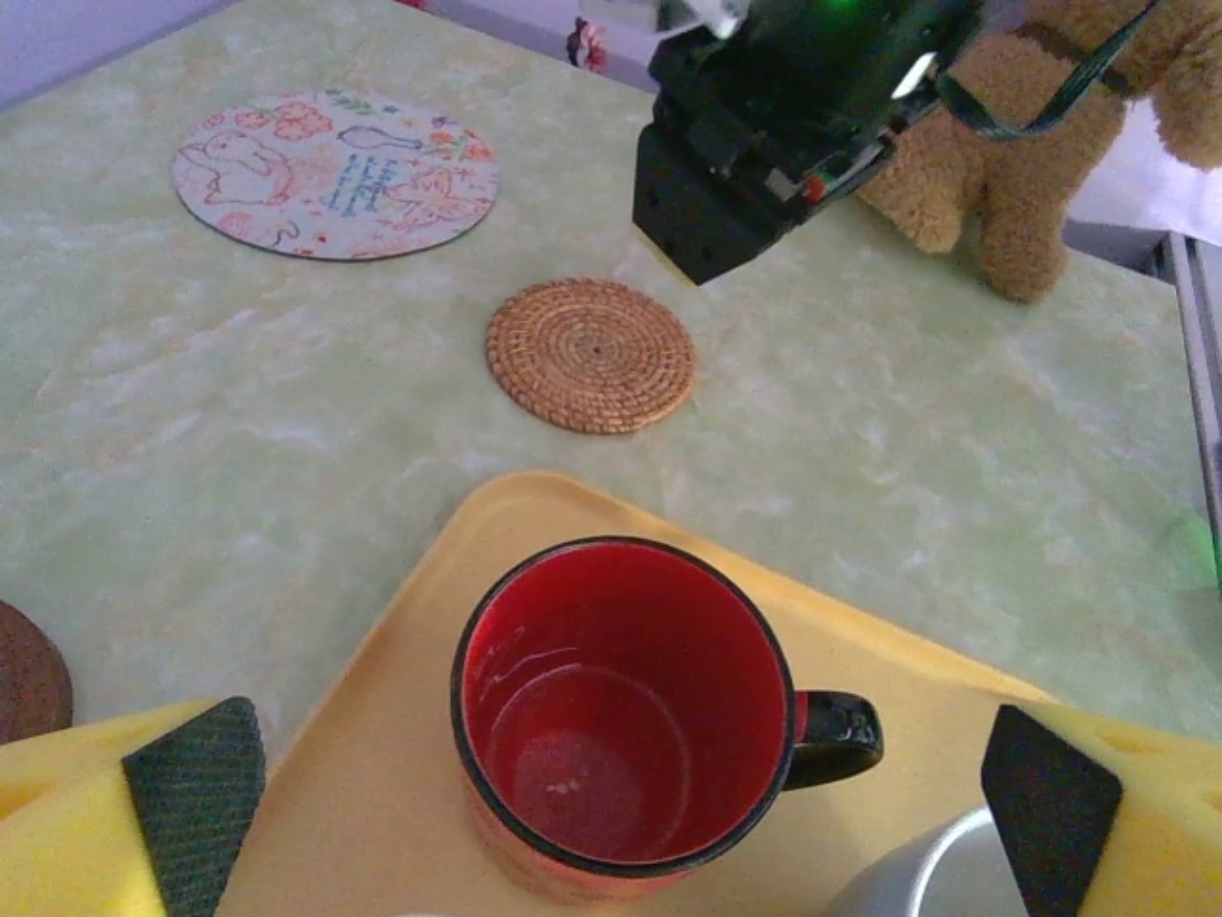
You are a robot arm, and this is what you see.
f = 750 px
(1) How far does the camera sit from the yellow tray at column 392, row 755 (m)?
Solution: about 0.251 m
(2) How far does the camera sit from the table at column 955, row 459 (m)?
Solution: about 0.382 m
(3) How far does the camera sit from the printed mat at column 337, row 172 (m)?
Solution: about 0.443 m
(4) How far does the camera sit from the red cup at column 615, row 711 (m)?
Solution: about 0.266 m
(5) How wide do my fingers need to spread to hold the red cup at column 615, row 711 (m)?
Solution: about 0.089 m
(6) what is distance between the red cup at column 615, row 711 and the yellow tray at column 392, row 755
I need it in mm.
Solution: about 77 mm
